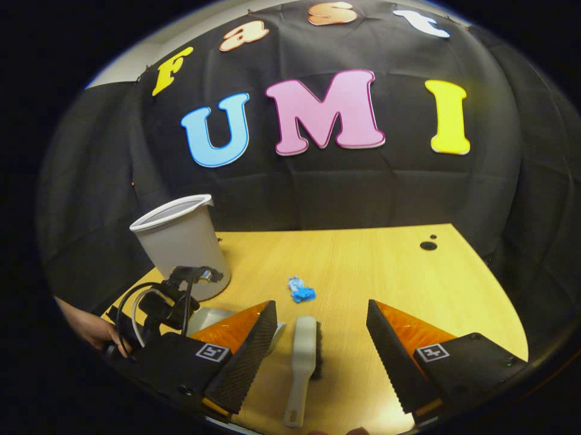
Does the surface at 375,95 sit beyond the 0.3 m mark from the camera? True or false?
True
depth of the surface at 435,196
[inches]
19.0 in
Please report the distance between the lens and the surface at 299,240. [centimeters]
64.9 cm
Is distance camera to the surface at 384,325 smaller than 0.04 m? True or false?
False
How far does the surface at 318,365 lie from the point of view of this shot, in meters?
0.216 m
